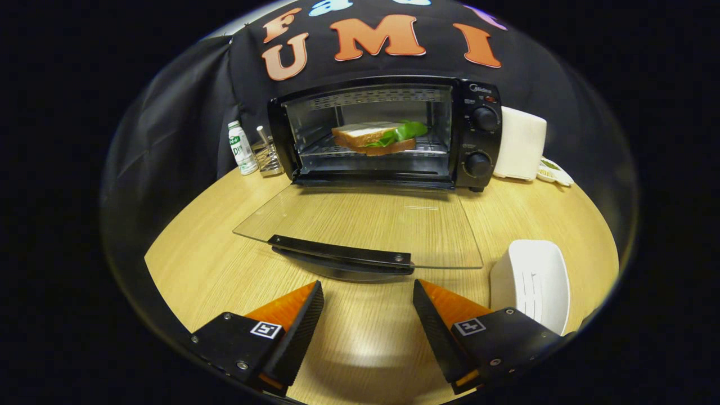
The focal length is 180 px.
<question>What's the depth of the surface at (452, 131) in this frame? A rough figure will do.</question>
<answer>191 millimeters</answer>
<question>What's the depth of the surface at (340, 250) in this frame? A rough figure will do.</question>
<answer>138 millimeters</answer>
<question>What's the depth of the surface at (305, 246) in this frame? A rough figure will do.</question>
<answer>142 millimeters</answer>
